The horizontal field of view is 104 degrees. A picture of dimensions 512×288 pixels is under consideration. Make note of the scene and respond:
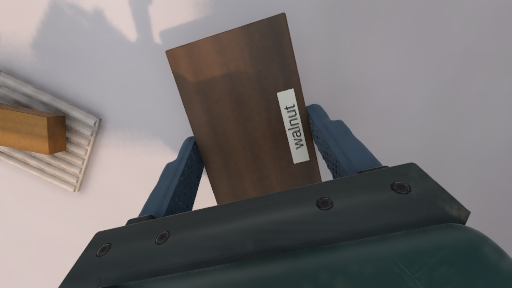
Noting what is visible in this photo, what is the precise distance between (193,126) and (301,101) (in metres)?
0.07

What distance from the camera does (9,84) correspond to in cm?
21.4

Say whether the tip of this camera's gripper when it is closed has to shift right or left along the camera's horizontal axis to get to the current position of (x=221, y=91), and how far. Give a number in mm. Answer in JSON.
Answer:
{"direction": "left", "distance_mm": 21}

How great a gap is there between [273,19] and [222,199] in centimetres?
12.6

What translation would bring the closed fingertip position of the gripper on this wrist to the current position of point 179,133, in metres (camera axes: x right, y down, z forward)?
(-0.083, -0.003, 0.073)

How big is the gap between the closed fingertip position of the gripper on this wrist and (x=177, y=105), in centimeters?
11.1

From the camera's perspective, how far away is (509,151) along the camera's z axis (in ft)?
0.70

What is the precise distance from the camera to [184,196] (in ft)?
0.37

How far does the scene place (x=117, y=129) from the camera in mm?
228

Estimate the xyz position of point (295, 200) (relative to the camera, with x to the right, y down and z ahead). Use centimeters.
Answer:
(1.2, 1.7, 6.1)

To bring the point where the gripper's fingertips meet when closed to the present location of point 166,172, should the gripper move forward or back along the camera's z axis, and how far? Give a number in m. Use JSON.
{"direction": "back", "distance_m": 0.034}

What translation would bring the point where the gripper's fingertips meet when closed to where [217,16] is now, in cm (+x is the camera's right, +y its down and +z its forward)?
(-3.5, -11.5, 4.5)

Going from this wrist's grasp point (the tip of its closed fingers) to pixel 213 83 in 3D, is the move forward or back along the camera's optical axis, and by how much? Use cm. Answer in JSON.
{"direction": "back", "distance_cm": 1.9}

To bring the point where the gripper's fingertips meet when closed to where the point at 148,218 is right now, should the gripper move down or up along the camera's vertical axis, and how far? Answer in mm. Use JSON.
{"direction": "down", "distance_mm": 40}

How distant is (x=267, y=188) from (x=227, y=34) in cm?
10.6

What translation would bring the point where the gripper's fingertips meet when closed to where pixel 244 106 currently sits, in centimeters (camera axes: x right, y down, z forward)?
(-0.5, -1.6, -1.6)

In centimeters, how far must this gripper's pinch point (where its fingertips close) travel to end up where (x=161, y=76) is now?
13.0

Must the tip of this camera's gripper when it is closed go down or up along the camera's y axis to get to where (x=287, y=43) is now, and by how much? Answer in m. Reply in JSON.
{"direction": "up", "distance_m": 0.054}

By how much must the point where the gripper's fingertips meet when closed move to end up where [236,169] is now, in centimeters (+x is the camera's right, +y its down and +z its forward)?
(-1.2, 2.7, -0.6)

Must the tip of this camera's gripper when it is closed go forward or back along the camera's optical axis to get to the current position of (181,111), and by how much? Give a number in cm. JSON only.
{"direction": "forward", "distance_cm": 6.8}
